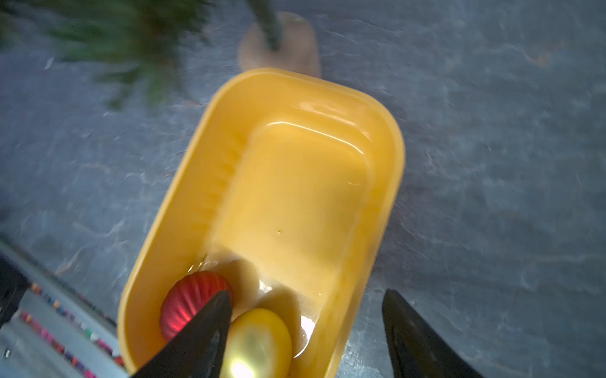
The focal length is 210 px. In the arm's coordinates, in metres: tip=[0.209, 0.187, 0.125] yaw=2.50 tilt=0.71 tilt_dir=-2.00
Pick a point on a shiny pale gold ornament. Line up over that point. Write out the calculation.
Shiny pale gold ornament: at (257, 356)
Going straight down, the gripper lands at: (326, 269)
Error right in the image ~ -0.049 m
Error up in the image ~ -0.054 m
Image right, in the arm's axes = (cos(yaw), sin(yaw)) = (cos(2.50), sin(2.50)) = (-0.801, 0.598)
Image up, in the arm's axes = (-sin(yaw), cos(yaw)) = (-0.598, -0.801)
Move = error right * image right + error up * image up = -0.049 * (-0.801, 0.598) + (-0.054) * (-0.598, -0.801) = (0.072, 0.014) m
Target = tip + move = (0.209, 0.187) + (0.072, 0.014) = (0.281, 0.201) m
Length of the move = sqrt(0.072**2 + 0.014**2) = 0.073 m
Lined up before the move (within 0.02 m)? 0.073 >= 0.02, so no
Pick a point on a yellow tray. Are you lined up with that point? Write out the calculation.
Yellow tray: at (278, 202)
Going straight down, the gripper lands at: (326, 269)
Error right in the image ~ -0.048 m
Error up in the image ~ 0.060 m
Image right, in the arm's axes = (cos(yaw), sin(yaw)) = (cos(2.50), sin(2.50)) = (-0.801, 0.598)
Image up, in the arm's axes = (-sin(yaw), cos(yaw)) = (-0.598, -0.801)
Move = error right * image right + error up * image up = -0.048 * (-0.801, 0.598) + 0.060 * (-0.598, -0.801) = (0.003, -0.077) m
Target = tip + move = (0.209, 0.187) + (0.003, -0.077) = (0.212, 0.110) m
Length of the move = sqrt(0.003**2 + (-0.077)**2) = 0.077 m
Lined up (within 0.02 m)? 0.077 >= 0.02, so no
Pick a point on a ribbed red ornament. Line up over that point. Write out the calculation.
Ribbed red ornament: at (192, 292)
Going straight down, the gripper lands at: (326, 269)
Error right in the image ~ -0.107 m
Error up in the image ~ -0.015 m
Image right, in the arm's axes = (cos(yaw), sin(yaw)) = (cos(2.50), sin(2.50)) = (-0.801, 0.598)
Image up, in the arm's axes = (-sin(yaw), cos(yaw)) = (-0.598, -0.801)
Move = error right * image right + error up * image up = -0.107 * (-0.801, 0.598) + (-0.015) * (-0.598, -0.801) = (0.095, -0.052) m
Target = tip + move = (0.209, 0.187) + (0.095, -0.052) = (0.304, 0.135) m
Length of the move = sqrt(0.095**2 + (-0.052)**2) = 0.108 m
Lined up before the move (within 0.02 m)? 0.108 >= 0.02, so no
